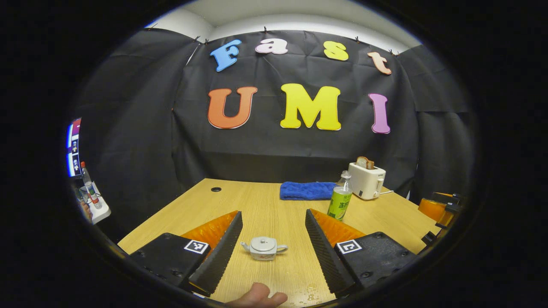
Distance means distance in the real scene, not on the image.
Prompt: what is distance between the point at (300, 125) and the point at (376, 204)
Response: 57.5 cm

Prompt: From where the camera is, is the point at (376, 204) the more distant one compared to the point at (193, 93)?
Response: no

Prompt: Based on this photo, what's the distance between the point at (314, 90) and the point at (205, 103)?
Response: 65.3 cm

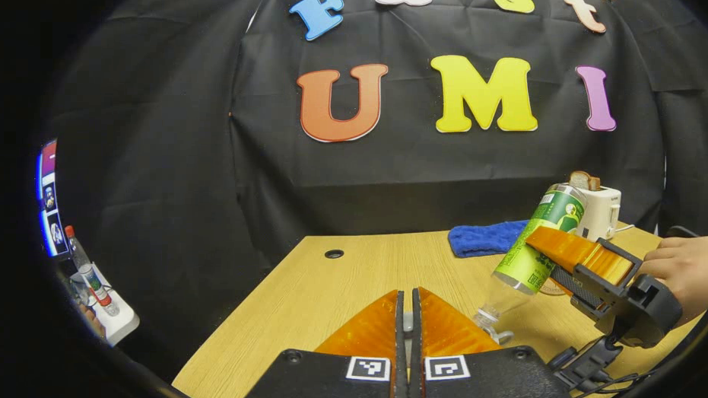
Prompt: what is distance between the point at (243, 246) and the point at (271, 139)
Response: 42.2 cm

Prompt: From where the camera is, is the point at (534, 323) the more distant one compared to the point at (271, 139)?
Response: no

Prompt: Based on this photo, what's the distance between the point at (534, 323) and the point at (480, 57)?
Response: 84.0 cm

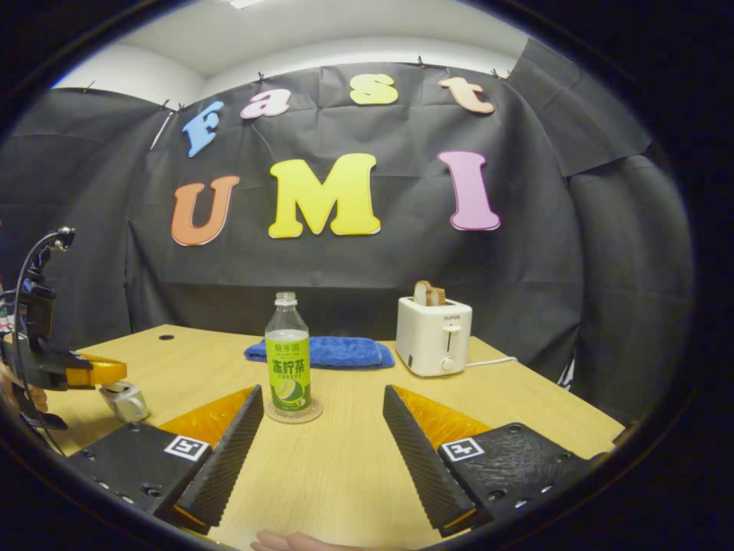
Prompt: what is distance between the point at (283, 115) and the point at (391, 396)
Response: 108.0 cm

Prompt: From where the camera is, is the point at (522, 363) the more distant one compared to the point at (197, 439)?
Response: yes

Prompt: Based on this photo, what's the distance between the point at (286, 262) and the point at (522, 363)?
Response: 82.1 cm

